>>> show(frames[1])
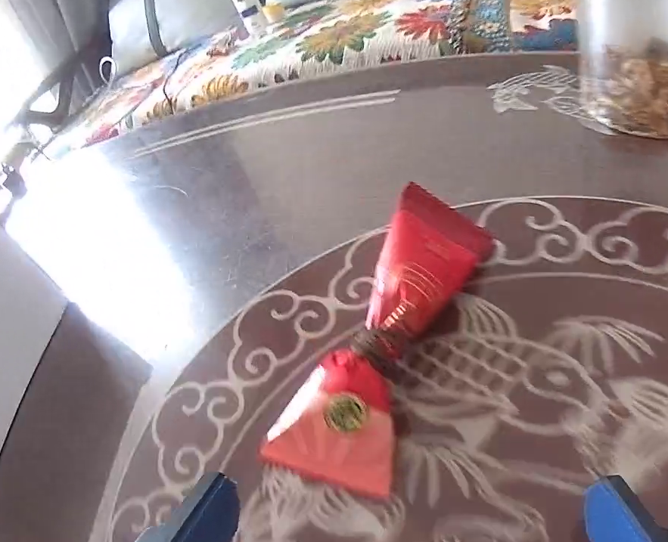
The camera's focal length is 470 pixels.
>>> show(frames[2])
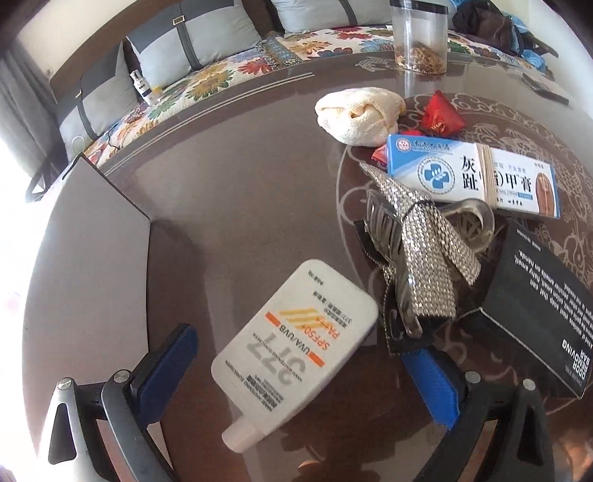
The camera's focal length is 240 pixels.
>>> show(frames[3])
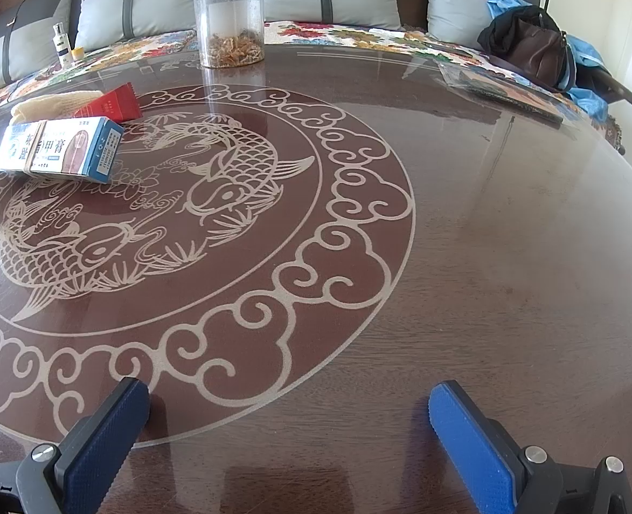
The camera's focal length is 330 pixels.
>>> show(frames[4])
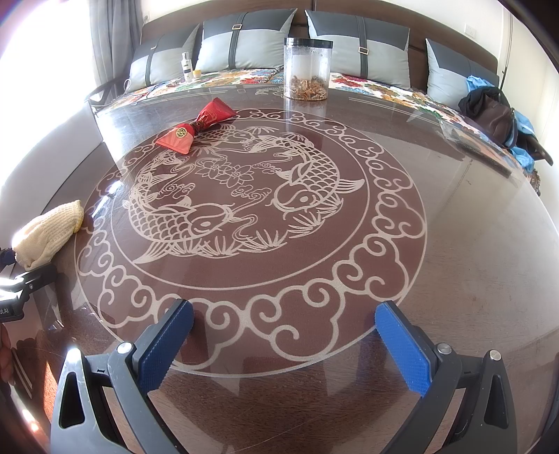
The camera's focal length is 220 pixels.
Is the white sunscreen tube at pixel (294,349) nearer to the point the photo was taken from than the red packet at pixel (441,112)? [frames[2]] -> Yes.
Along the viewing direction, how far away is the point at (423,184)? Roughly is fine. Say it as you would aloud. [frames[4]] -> Eighteen centimetres.
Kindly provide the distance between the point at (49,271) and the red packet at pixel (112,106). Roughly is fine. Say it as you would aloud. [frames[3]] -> Eighteen centimetres.
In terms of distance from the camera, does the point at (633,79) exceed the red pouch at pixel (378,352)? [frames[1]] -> Yes.
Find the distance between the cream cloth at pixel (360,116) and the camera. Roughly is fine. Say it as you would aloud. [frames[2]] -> Fifteen centimetres.
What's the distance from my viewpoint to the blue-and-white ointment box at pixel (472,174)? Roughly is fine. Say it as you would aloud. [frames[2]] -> Twelve centimetres.
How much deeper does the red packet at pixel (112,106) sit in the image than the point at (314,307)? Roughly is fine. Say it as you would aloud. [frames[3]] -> Ten centimetres.
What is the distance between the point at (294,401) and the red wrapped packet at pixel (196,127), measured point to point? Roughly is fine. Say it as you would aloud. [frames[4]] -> Twenty-eight centimetres.
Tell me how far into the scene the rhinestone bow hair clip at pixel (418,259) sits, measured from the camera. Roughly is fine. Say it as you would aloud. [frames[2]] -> Eight centimetres.
